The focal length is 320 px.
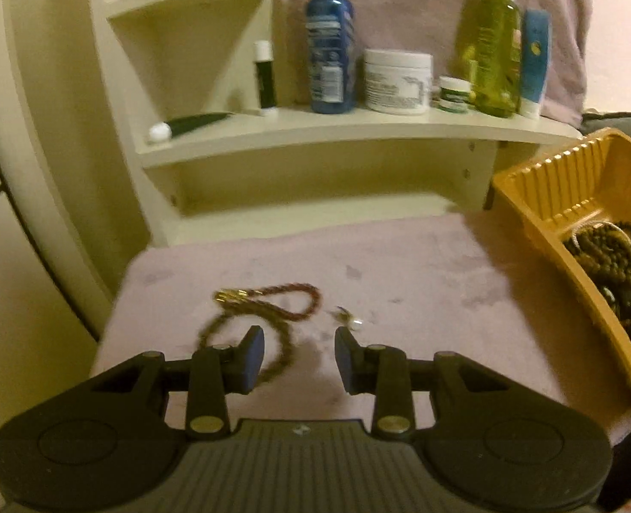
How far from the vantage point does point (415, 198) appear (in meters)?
0.336

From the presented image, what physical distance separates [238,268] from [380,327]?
0.119m

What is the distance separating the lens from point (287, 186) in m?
0.357

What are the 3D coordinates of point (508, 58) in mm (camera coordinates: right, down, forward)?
(195, -197, 231)

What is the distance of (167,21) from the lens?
0.218 meters

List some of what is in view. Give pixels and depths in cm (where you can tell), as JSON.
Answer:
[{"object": "bracelet", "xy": [262, 308]}, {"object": "cloth", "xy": [416, 275], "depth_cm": 23.5}]

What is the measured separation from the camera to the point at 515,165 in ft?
0.850

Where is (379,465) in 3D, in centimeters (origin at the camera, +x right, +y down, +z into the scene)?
(1.2, 3.8, 4.8)

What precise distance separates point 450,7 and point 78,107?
16.12 inches

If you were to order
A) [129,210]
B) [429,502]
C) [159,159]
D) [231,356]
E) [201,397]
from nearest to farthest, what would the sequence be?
[429,502]
[201,397]
[231,356]
[159,159]
[129,210]

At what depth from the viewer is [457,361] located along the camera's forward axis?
0.086m

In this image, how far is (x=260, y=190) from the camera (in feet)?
1.165

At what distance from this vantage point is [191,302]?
221 millimetres

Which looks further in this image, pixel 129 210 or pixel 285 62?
pixel 129 210

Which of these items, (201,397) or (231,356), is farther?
(231,356)

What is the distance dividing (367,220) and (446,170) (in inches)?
5.64

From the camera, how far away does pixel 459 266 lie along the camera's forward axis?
241 millimetres

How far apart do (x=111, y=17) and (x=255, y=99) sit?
6.67 inches
